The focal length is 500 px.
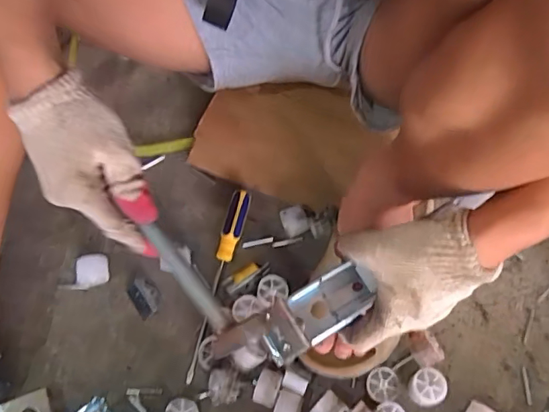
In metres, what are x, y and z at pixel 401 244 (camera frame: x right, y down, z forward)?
(0.095, 0.029, 0.376)

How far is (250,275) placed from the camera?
23.13 inches

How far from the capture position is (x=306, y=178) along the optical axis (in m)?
0.631

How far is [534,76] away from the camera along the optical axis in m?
0.230

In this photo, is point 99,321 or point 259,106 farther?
point 259,106

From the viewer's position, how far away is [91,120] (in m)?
0.378

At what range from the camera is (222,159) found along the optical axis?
64.1 centimetres

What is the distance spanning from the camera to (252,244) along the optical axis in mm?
613

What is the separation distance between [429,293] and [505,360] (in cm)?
25.5

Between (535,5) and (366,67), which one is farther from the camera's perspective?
(366,67)

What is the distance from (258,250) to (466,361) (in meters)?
0.268

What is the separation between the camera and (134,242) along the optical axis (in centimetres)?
40.9

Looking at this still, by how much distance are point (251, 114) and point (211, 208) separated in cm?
13.6

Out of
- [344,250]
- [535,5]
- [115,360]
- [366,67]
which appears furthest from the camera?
[115,360]

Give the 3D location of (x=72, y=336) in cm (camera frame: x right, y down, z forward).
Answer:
(-23.0, 14.9, 57.2)

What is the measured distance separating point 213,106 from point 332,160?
0.572ft

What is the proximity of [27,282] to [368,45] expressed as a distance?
0.467m

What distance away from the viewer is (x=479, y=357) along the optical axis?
1.821 feet

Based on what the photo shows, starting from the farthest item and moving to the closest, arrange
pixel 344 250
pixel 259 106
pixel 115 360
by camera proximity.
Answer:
pixel 259 106
pixel 115 360
pixel 344 250

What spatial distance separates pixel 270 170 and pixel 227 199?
2.61 inches

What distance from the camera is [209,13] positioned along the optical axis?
0.493 m

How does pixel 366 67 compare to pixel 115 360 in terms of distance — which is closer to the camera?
pixel 366 67

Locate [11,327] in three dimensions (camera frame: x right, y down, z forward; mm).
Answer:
(-297, 138, 570)
